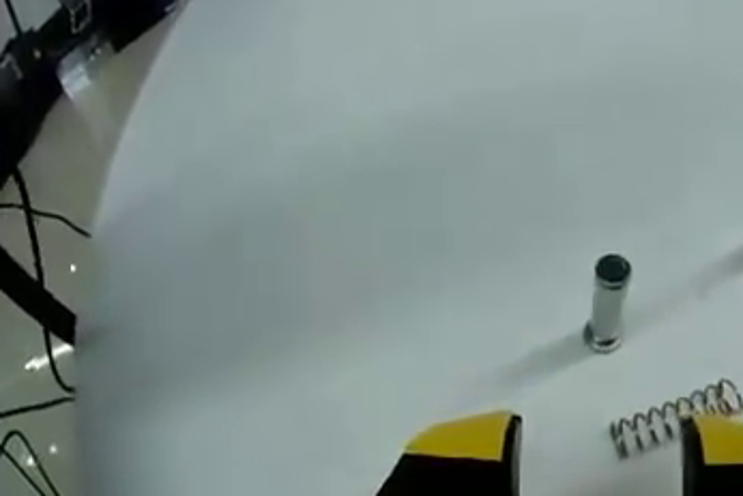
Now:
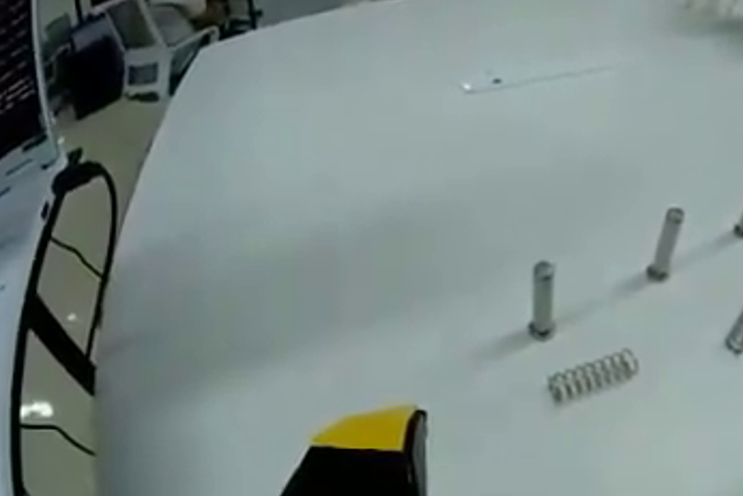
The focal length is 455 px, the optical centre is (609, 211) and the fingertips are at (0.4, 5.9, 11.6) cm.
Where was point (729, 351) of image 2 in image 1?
out of view
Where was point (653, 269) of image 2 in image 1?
out of view
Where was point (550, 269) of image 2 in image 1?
[623, 268]
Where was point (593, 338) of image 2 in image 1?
[678, 352]
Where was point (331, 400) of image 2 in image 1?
[346, 419]
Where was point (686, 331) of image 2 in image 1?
out of view
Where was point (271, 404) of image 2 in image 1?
[273, 420]
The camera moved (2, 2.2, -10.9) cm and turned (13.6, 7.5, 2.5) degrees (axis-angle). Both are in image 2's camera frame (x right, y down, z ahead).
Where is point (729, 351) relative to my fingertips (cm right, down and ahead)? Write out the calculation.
In image 1: out of view, so can't triangulate
Depth by eye ~ 28.3 cm
Right of the camera ~ 7.9 cm
Down from the camera ~ 9.2 cm
Offset = (right, down, depth) - fingertips = (7.9, 9.2, 28.3) - (0.4, 5.9, 11.6) = (7.5, 3.3, 16.7) cm
If I closed now, would that point be between the fingertips? no
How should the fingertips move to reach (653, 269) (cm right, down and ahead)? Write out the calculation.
In image 1: out of view, so can't triangulate
Depth by eye ~ 32.4 cm
Right of the camera = (x - centre x) * depth / focal length = (653 - 609) * 32.4 / 455 = 3.1 cm
Down from the camera = (y - centre y) * depth / focal length = (269 - 211) * 32.4 / 455 = 4.1 cm
Offset = (right, down, depth) - fingertips = (3.1, 4.1, 32.4) - (0.4, 5.9, 11.6) = (2.7, -1.8, 20.8) cm
If I closed now, would that point be between the fingertips? no
